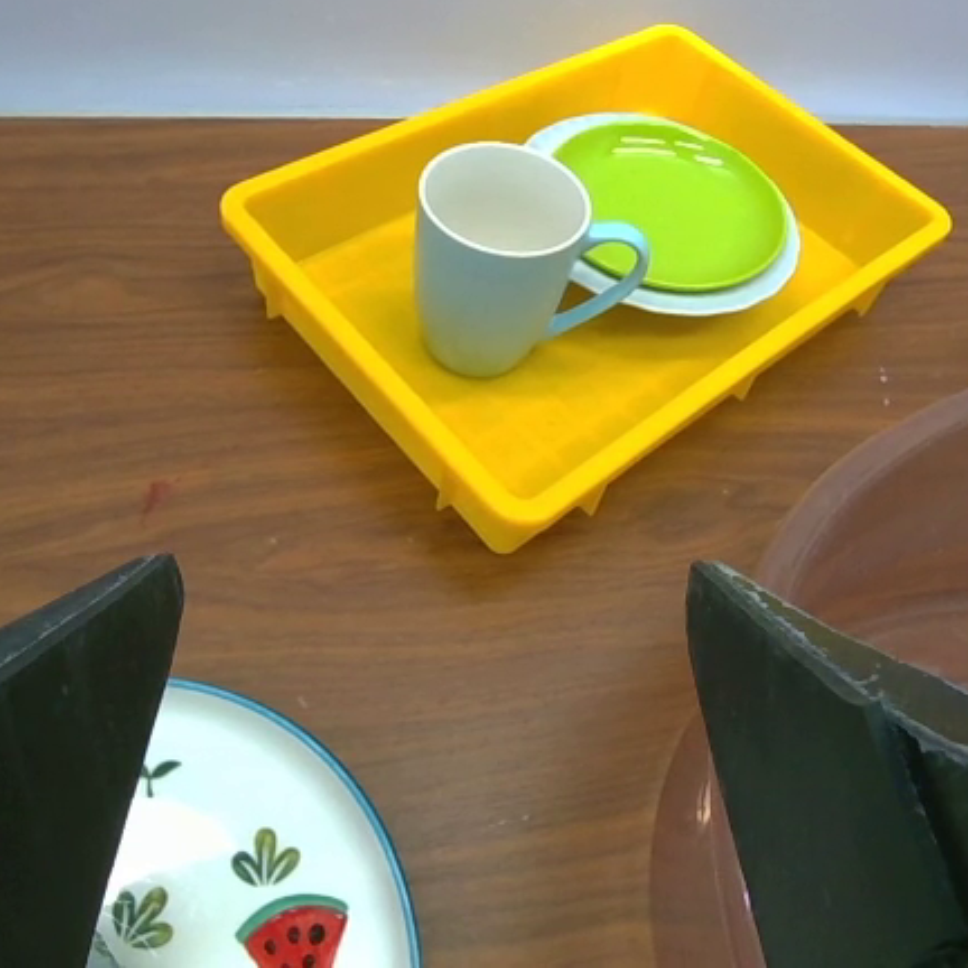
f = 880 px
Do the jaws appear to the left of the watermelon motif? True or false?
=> false
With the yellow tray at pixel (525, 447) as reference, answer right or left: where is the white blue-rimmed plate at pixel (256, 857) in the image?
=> left
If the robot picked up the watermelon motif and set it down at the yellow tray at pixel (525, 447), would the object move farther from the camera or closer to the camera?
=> farther
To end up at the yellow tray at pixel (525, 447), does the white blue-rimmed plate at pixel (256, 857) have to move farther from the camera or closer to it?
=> farther
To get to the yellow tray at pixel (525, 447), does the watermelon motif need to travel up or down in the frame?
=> up
